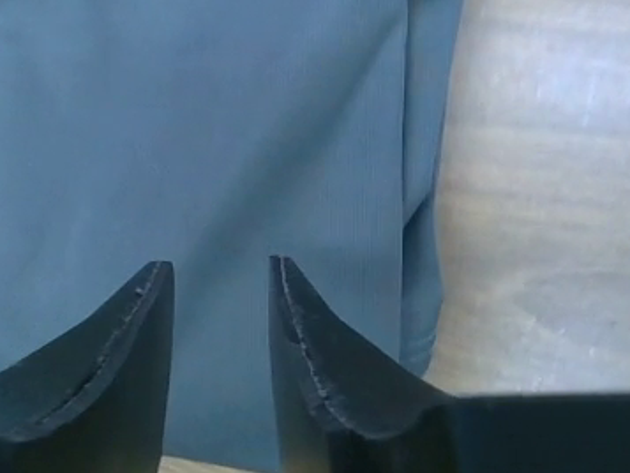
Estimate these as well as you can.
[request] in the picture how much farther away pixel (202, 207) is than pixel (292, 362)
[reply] roughly 150 millimetres
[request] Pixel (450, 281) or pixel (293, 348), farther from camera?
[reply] pixel (450, 281)
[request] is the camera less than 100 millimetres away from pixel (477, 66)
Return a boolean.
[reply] false
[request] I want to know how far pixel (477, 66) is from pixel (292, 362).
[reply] roughly 160 millimetres
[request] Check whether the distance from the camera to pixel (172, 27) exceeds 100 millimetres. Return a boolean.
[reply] true
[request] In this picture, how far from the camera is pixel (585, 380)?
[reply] roughly 239 millimetres
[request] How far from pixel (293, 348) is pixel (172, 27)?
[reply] roughly 169 millimetres
